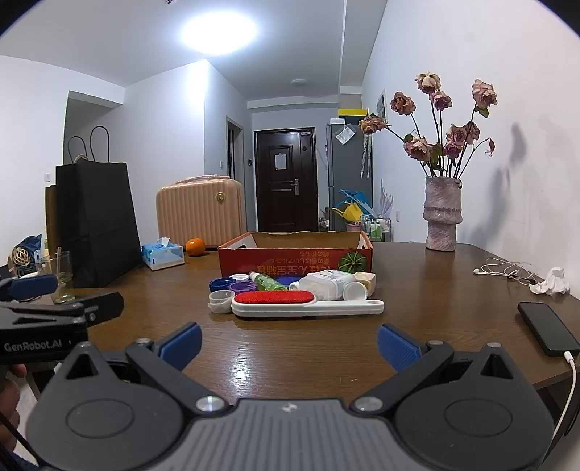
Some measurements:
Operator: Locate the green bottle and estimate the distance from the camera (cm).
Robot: (270, 283), 47.3cm
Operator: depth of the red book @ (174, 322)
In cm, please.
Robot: not in frame
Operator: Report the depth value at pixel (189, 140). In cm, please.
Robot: 282.1
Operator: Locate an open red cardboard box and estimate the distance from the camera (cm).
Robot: (295, 254), 54.3cm
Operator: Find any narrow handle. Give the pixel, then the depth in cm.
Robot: (359, 306), 38.9cm
